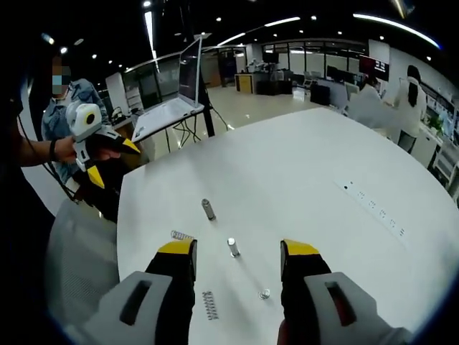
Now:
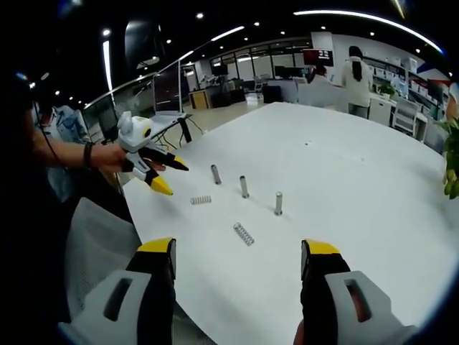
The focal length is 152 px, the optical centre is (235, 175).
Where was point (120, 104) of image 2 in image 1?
[165, 72]
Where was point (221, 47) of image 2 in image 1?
[274, 35]
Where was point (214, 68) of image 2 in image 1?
[266, 54]
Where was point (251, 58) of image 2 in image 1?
[304, 52]
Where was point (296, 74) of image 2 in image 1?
[348, 79]
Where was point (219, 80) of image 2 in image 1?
[269, 68]
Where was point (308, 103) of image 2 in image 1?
[354, 116]
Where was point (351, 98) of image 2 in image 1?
[401, 124]
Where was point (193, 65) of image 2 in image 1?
[244, 47]
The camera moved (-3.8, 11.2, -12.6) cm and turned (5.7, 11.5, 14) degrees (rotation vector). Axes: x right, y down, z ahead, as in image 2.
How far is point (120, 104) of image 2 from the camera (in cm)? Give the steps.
Same point in image 1: (165, 72)
Lens distortion: too large to triangulate
Depth: about 422.8 cm
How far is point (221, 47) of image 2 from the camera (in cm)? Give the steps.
Same point in image 1: (274, 35)
Lens distortion: too large to triangulate
Depth: about 460.9 cm
